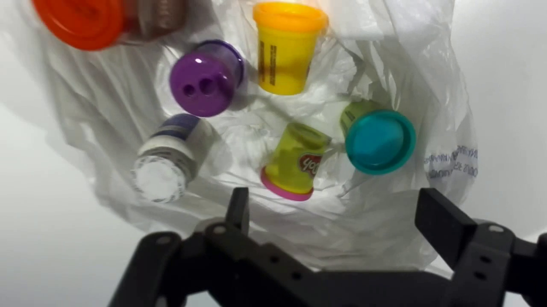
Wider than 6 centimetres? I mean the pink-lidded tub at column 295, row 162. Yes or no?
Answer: No
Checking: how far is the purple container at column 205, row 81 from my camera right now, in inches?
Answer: Depth: 8.5 inches.
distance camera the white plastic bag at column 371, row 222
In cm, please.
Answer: The camera is 29.6 centimetres from the white plastic bag at column 371, row 222.
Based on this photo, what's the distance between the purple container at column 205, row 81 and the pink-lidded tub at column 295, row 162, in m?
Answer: Somewhere around 0.097 metres.
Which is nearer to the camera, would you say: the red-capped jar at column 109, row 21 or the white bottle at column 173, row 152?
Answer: the red-capped jar
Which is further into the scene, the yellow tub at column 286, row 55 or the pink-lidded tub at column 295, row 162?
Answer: The pink-lidded tub is more distant.
